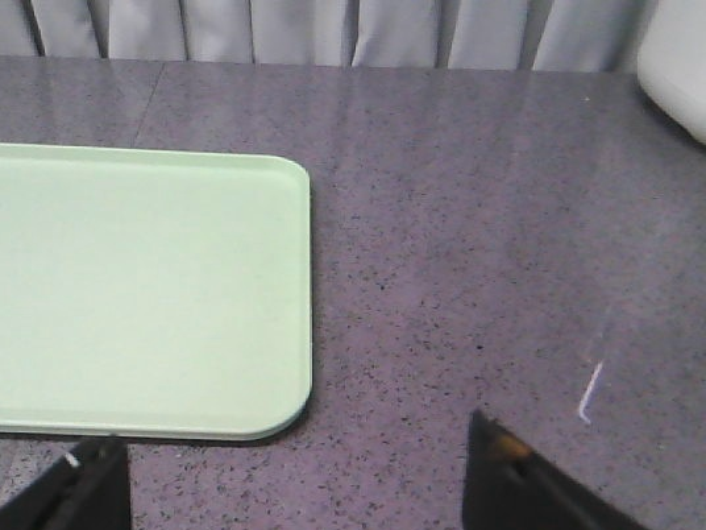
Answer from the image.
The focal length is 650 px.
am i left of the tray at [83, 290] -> no
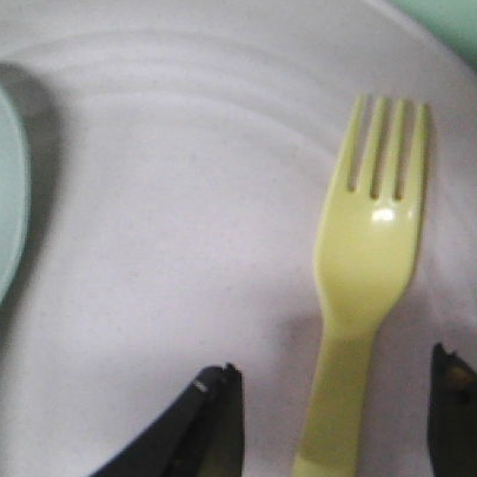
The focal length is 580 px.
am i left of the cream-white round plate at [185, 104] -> no
